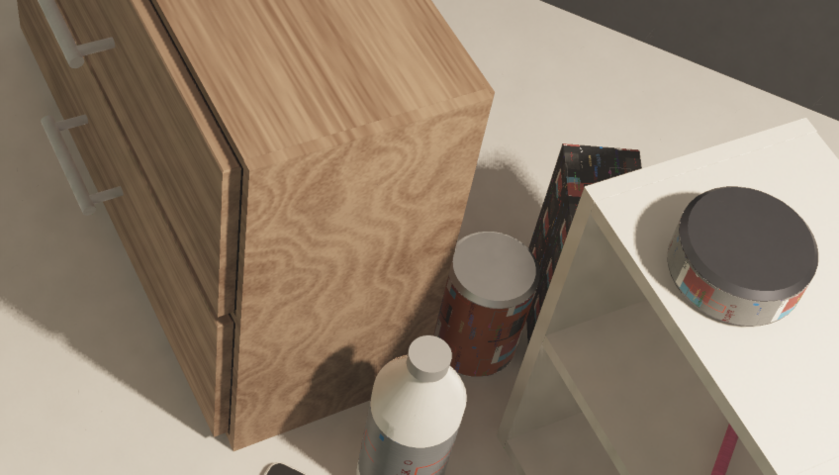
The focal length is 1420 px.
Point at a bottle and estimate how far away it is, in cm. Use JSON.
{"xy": [414, 413], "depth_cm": 99.2}
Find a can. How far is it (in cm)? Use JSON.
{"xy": [742, 255], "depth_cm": 83.4}
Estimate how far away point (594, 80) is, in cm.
140.6
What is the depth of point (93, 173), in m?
1.22
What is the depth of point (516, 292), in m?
1.10
